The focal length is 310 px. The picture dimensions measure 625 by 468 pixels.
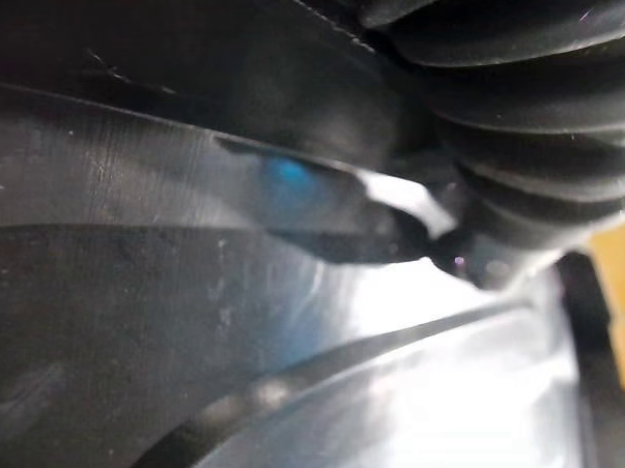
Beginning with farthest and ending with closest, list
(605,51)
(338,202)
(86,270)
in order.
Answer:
1. (338,202)
2. (86,270)
3. (605,51)

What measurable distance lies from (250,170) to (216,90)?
24 millimetres

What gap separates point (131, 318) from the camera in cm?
7.4

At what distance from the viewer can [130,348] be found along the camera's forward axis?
2.90 inches

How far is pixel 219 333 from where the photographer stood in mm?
84

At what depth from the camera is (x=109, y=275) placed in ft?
0.24

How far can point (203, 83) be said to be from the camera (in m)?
0.07

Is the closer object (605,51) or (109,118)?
(605,51)

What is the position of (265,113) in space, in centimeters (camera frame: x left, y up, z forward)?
(1.1, 2.9, 7.8)

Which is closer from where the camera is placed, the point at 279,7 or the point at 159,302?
the point at 279,7

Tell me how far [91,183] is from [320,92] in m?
0.05

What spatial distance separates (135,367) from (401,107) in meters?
0.09

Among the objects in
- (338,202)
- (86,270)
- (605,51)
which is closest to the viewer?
(605,51)

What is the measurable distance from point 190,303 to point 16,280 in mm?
33

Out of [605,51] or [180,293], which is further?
[180,293]

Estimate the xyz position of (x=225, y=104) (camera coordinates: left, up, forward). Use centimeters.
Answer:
(2.0, 3.0, 7.4)

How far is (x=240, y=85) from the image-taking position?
70 millimetres

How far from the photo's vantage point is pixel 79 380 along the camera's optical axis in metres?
0.07

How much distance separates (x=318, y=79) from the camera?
0.228ft

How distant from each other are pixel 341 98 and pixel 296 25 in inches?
0.79

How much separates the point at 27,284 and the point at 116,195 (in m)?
0.02

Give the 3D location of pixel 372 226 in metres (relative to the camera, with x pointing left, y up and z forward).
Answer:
(-0.021, 0.003, 0.110)

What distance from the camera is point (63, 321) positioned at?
2.63 inches
